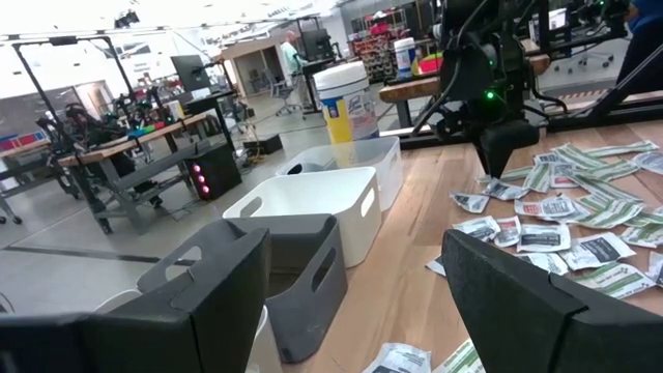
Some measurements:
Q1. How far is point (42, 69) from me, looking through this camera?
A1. About 3.37 m.

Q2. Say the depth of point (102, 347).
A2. About 0.04 m.

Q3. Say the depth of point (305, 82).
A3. About 5.52 m.

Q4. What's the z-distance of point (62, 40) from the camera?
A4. About 3.12 m.

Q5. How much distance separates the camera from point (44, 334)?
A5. About 0.03 m.

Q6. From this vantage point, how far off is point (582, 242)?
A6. About 0.35 m.

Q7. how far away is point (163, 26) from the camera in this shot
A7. About 4.93 m.

